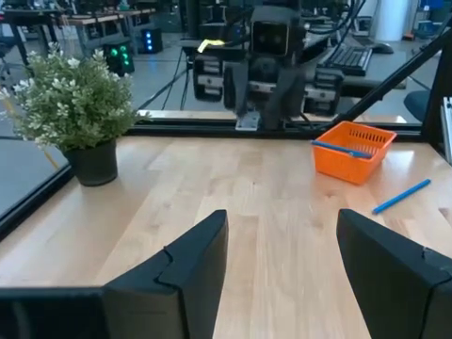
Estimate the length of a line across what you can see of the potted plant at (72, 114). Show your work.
Actual span ≈ 13.8 cm
Edge pixels: (49, 145), (107, 70)
Span in the image = √((107 − 49)² + (145 − 70)²) = 95 px
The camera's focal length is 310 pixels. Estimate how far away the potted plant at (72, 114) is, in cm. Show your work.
Depth = focal length × actual span ÷ span in the image = 310 × 13.8 ÷ 95 = 45.0 cm
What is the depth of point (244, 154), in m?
0.636
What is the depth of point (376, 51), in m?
1.314
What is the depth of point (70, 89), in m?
0.414
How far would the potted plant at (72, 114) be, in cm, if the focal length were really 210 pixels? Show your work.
Depth = focal length × actual span ÷ span in the image = 210 × 13.8 ÷ 95 = 30.5 cm
